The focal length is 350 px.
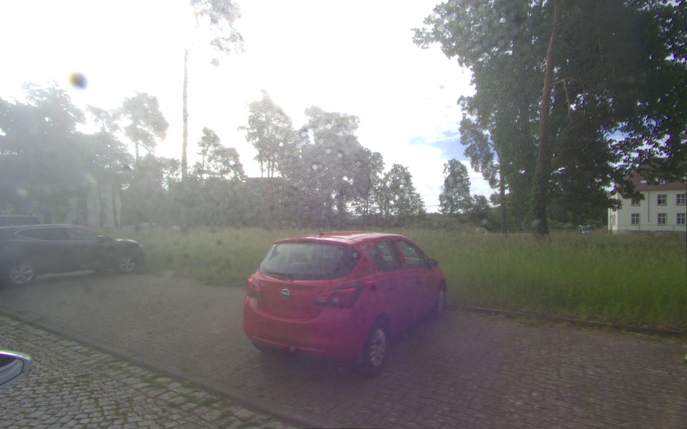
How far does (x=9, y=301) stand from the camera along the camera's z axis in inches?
286

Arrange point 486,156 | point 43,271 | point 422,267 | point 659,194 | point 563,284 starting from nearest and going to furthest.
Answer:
point 422,267
point 563,284
point 43,271
point 486,156
point 659,194

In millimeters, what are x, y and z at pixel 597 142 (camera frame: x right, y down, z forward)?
(13717, -4063, 18978)

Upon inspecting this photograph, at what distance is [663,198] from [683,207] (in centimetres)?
358

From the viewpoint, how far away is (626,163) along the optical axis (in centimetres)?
2410

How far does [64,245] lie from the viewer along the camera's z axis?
9.94 meters

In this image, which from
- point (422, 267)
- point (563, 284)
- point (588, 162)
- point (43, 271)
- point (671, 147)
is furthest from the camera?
point (671, 147)

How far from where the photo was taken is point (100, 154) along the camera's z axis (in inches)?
2697

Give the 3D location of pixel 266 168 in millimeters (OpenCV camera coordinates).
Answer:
(-12385, -8160, 56324)

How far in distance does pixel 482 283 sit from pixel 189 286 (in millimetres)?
7093

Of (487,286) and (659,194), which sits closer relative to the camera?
(487,286)

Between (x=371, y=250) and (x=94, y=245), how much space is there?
10.3 meters

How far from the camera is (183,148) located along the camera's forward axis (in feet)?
84.0

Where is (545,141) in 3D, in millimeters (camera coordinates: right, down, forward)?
(12289, -4658, 21411)

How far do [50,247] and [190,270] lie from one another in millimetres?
3626

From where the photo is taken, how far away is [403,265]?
15.2 feet

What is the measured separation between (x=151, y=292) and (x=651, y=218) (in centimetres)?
9446

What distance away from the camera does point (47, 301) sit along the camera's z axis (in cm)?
732

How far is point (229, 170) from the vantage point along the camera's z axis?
244 feet

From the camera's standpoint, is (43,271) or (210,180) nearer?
(43,271)

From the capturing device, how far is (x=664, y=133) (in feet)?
71.6

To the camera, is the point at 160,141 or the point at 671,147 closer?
the point at 671,147

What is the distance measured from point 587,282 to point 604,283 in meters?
0.27
